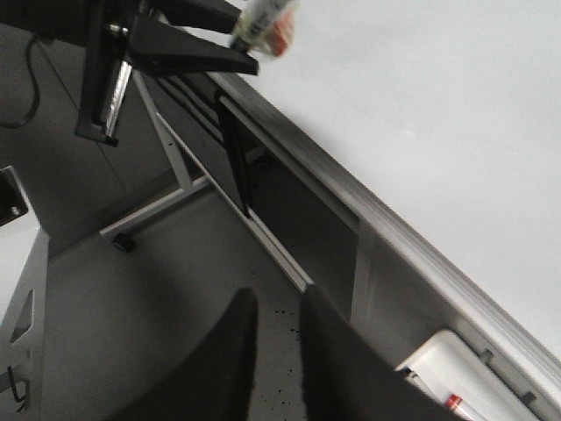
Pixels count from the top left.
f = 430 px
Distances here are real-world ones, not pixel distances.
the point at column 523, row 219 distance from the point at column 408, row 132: 90 millimetres
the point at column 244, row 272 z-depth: 1300 millimetres
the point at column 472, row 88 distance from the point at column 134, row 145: 1132 millimetres
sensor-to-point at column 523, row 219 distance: 241 millimetres
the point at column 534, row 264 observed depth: 237 millimetres
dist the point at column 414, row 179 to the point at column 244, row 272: 1059 millimetres
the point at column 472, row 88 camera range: 264 millimetres
